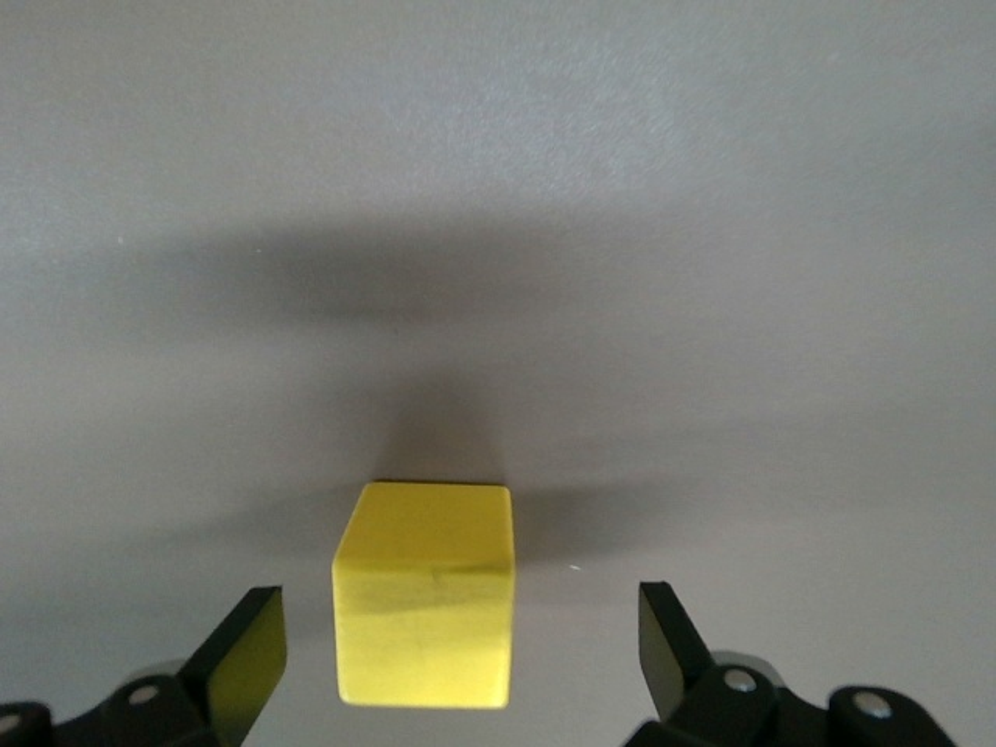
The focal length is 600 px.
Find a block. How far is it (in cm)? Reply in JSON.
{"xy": [424, 567], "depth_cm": 16.1}
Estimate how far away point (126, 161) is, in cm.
17.6
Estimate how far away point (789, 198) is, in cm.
18.1
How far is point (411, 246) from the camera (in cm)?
18.4
